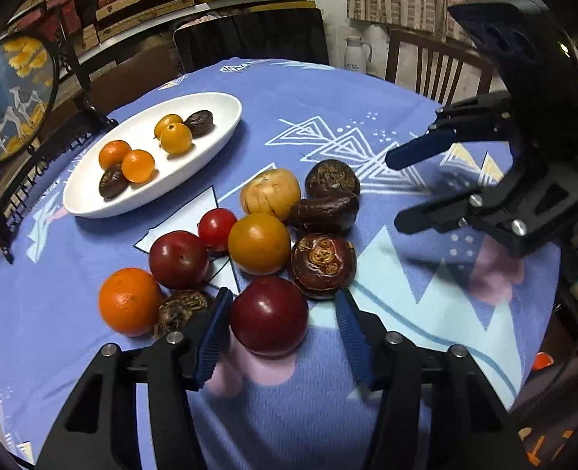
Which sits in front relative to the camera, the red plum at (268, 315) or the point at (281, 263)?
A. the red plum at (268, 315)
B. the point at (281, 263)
A
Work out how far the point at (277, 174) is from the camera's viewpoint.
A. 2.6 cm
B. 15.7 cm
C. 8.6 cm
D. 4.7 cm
B
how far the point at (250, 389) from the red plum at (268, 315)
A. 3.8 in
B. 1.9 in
B
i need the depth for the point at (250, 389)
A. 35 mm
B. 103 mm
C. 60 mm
B
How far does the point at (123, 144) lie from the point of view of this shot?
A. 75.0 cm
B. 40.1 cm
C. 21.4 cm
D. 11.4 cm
C
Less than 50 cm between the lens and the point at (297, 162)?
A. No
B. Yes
B
